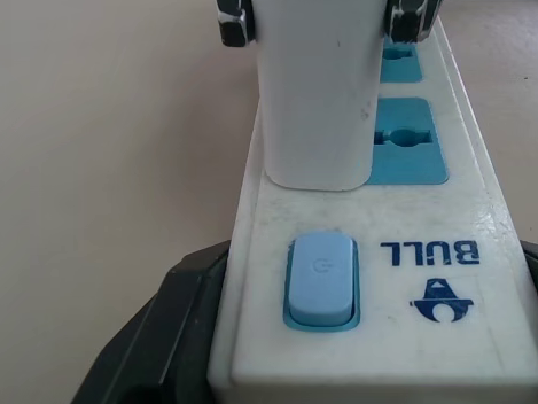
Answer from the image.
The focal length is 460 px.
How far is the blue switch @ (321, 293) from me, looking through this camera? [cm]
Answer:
7.7 cm
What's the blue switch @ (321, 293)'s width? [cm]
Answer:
1.2 cm
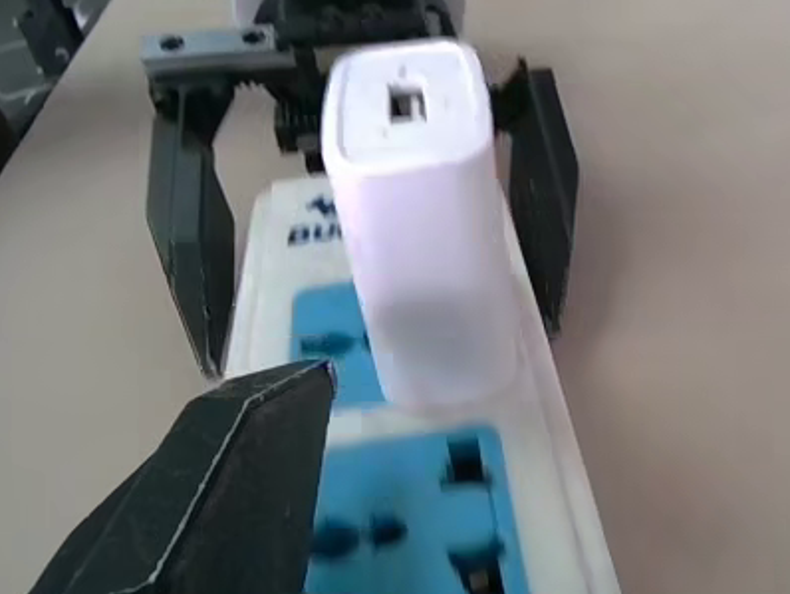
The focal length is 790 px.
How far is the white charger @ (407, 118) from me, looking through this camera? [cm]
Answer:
12.3 cm
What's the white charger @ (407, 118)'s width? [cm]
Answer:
2.5 cm
